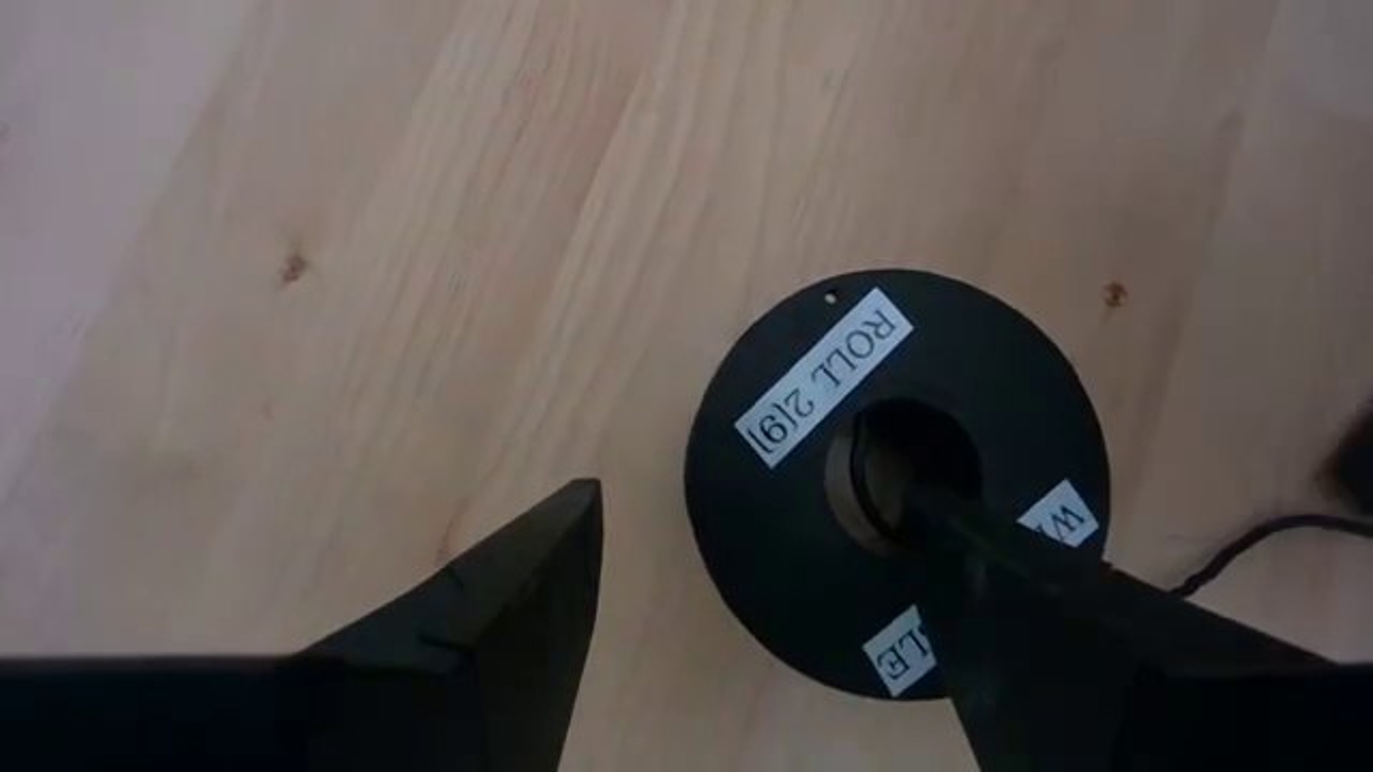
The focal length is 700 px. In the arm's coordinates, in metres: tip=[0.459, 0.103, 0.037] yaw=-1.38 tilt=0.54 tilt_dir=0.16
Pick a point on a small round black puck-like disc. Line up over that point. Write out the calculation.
Small round black puck-like disc: pixel (884, 335)
Going straight down, the gripper lands at: (755, 514)
Offset right in the image ≈ 0.021 m
Offset up in the image ≈ 0.029 m
Image right, in the arm's axes = (cos(yaw), sin(yaw)) = (cos(-1.38), sin(-1.38)) = (0.190, -0.982)
Image up, in the arm's axes = (-sin(yaw), cos(yaw)) = (0.982, 0.190)
Move = offset right × image right + offset up × image up = 0.021 × (0.190, -0.982) + 0.029 × (0.982, 0.190) = (0.032, -0.015) m
Target = tip + move = (0.459, 0.103) + (0.032, -0.015) = (0.491, 0.088) m
Distance to move = √(0.032² + (-0.015)²) = 0.035 m
Lined up before moving (within 0.02 m)? 0.035 ≥ 0.02, so no
